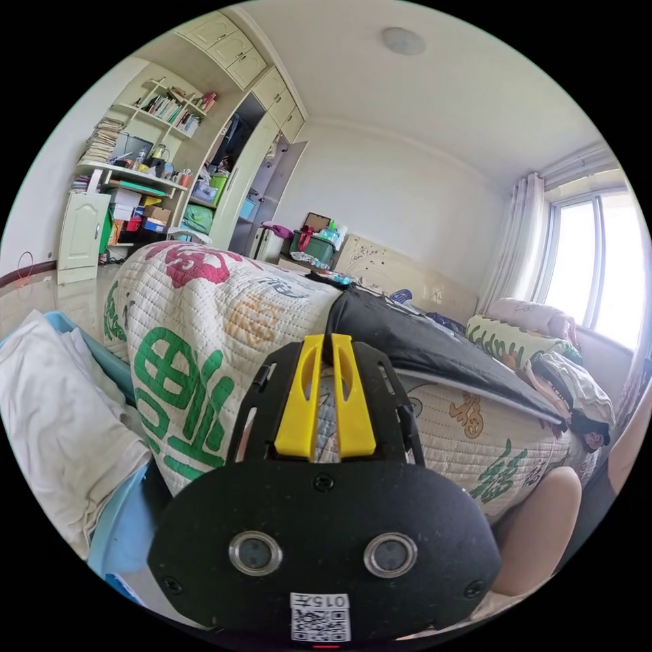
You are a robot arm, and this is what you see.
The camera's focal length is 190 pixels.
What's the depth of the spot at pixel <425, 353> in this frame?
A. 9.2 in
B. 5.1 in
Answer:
A
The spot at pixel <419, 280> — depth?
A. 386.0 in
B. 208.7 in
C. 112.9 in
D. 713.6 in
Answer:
C
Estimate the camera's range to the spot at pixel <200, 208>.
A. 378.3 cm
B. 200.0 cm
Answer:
B
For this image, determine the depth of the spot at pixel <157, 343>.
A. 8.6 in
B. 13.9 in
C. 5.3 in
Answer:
A
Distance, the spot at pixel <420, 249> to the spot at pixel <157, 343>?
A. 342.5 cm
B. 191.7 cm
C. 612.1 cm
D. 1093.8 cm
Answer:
A
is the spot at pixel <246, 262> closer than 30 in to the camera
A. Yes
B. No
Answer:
A
